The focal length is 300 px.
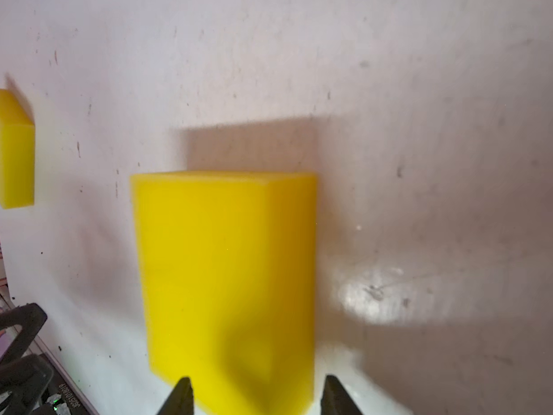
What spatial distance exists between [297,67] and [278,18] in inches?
0.67

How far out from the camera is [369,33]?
87mm

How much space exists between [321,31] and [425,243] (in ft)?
0.214

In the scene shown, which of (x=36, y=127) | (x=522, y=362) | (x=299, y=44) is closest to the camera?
(x=522, y=362)

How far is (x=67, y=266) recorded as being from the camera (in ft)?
0.844

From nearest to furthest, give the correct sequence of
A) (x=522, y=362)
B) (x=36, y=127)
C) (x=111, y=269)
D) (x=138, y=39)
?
(x=522, y=362) < (x=138, y=39) < (x=111, y=269) < (x=36, y=127)

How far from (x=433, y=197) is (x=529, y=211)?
0.019 m

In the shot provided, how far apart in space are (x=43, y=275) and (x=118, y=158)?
9.14 inches

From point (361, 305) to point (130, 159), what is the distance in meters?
0.142

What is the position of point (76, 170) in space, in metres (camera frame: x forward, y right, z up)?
(0.216, -0.151, 0.026)

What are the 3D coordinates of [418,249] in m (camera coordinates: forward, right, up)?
(0.088, 0.039, -0.011)

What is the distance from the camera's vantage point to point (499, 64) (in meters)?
0.073

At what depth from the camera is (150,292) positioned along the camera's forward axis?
122 millimetres

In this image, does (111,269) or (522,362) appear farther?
(111,269)

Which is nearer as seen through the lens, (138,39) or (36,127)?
(138,39)

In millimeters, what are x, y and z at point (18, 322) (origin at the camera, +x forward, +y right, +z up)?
(191, -179, -75)

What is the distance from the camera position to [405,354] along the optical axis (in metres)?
0.094

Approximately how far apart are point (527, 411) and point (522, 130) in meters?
0.064

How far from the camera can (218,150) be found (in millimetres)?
126

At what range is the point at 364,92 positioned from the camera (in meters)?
0.090

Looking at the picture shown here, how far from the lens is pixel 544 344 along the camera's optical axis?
7.5 centimetres

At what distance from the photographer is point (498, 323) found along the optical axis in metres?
0.080

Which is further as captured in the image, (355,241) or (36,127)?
(36,127)
